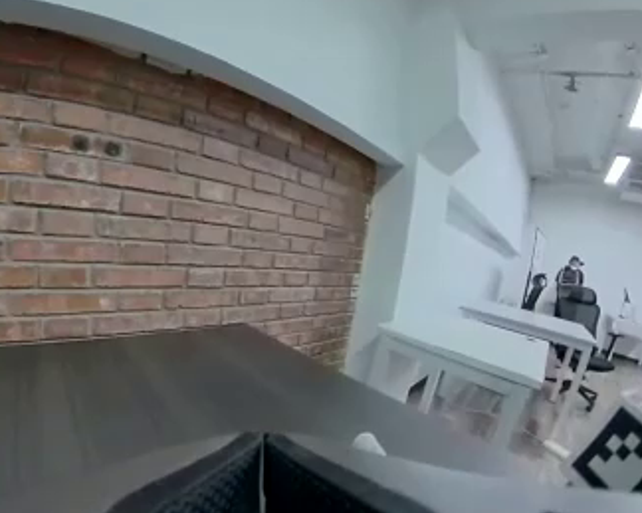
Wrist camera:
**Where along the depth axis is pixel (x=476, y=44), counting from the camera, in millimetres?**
I'd estimate 1352 mm.

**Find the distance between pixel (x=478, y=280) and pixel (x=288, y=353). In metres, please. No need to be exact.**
Looks like 3.07 m.

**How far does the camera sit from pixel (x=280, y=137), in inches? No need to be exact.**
Roughly 37 in from the viewpoint.

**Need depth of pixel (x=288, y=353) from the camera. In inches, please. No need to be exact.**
I'd say 29 in.

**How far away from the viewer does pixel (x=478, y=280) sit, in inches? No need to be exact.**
About 126 in.

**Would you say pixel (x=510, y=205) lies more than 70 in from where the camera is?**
Yes.

